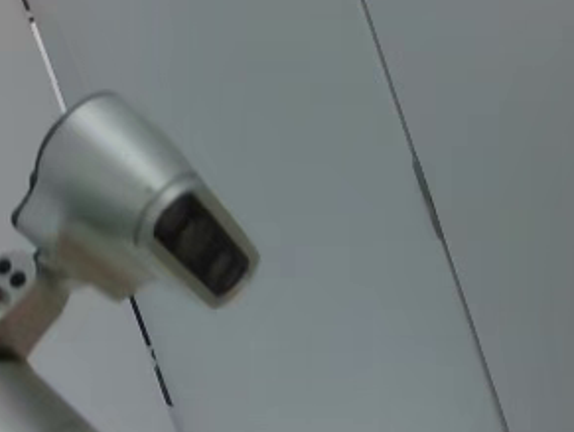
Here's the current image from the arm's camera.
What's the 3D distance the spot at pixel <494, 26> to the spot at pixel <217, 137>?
Around 27.5 cm, point to point.
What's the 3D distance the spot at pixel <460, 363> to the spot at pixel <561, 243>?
Around 12.5 cm, point to point.
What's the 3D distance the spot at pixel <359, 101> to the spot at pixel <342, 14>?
Around 5.2 cm, point to point.
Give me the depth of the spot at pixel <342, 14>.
Maybe 69.7 cm.
